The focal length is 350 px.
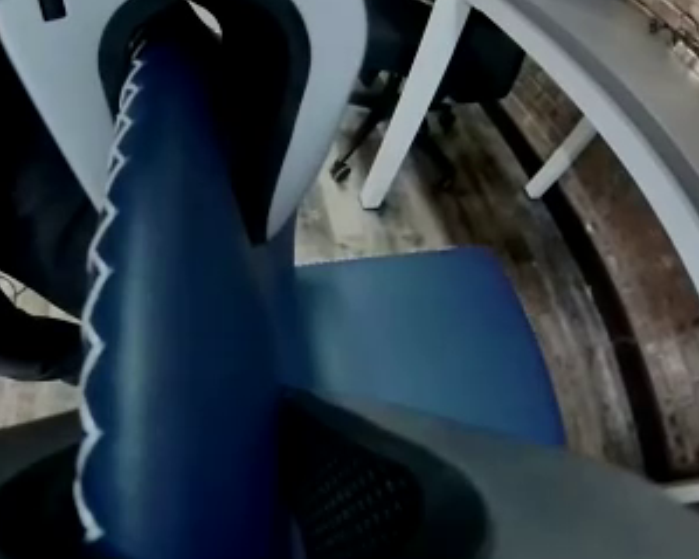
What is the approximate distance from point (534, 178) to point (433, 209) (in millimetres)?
471

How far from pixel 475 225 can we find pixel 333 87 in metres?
1.188

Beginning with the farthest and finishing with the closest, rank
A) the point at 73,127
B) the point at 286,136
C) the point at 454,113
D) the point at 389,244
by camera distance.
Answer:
1. the point at 454,113
2. the point at 389,244
3. the point at 286,136
4. the point at 73,127

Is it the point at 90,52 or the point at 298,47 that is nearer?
the point at 90,52

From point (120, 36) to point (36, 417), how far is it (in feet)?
3.067

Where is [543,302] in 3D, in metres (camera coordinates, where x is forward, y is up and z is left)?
(1.146, -0.087, -0.622)

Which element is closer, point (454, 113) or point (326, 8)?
point (326, 8)

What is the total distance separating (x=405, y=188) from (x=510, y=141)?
0.641m

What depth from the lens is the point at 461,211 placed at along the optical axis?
121.2 cm

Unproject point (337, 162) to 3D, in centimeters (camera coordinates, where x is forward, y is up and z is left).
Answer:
(110.0, 37.1, 2.7)

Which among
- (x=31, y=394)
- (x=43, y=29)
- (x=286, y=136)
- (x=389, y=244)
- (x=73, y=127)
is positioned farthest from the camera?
(x=389, y=244)

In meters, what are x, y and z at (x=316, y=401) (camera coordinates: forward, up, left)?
(0.106, -0.036, 0.009)

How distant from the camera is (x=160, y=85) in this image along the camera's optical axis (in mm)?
77

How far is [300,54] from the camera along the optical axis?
0.297 feet

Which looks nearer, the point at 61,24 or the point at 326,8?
the point at 61,24

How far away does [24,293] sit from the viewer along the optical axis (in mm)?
680

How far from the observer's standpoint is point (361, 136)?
1.111 meters

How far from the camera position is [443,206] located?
3.933 ft

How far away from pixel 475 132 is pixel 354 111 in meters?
0.542

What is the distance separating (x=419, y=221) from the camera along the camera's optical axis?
114.4cm

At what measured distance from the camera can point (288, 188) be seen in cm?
12.0

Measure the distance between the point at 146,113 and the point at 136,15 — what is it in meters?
0.029

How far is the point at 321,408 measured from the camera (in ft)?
0.331
